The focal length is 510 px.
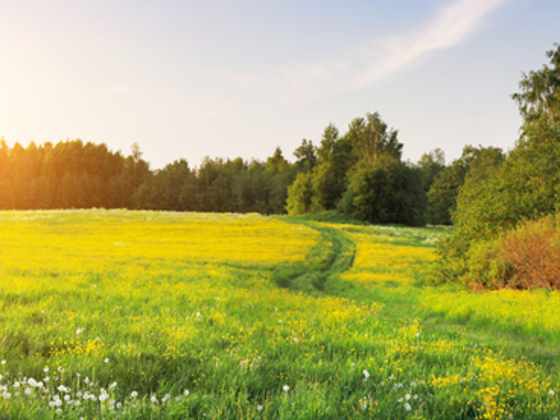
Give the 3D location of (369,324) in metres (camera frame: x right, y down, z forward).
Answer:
(2.00, 2.72, 12.75)

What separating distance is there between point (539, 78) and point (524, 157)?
101 feet

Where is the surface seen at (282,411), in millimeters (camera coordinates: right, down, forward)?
(-20, 2095, 5483)

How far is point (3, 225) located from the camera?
5576 cm

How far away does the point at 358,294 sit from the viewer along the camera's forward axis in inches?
946

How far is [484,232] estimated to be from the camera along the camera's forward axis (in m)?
27.8

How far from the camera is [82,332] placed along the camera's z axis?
29.5ft

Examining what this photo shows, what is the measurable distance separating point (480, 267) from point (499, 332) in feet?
29.9

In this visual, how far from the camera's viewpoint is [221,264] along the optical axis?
104 ft

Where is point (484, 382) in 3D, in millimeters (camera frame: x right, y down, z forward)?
(2690, 2328, 7527)

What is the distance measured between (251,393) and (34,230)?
54144mm

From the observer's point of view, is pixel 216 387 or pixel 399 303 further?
pixel 399 303

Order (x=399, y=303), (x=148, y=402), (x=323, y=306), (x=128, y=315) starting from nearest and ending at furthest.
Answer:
1. (x=148, y=402)
2. (x=128, y=315)
3. (x=323, y=306)
4. (x=399, y=303)

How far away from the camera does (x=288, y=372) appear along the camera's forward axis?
7.52m

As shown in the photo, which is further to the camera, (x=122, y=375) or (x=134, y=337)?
(x=134, y=337)

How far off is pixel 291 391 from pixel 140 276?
1514 centimetres

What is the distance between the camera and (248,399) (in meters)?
6.32

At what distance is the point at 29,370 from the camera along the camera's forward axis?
6.37m

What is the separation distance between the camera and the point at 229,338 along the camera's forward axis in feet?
31.5

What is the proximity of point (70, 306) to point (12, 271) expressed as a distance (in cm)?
855

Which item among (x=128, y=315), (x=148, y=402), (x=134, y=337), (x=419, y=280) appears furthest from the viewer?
(x=419, y=280)

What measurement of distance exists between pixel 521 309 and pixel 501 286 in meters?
6.63

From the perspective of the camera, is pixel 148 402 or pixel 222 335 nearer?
pixel 148 402
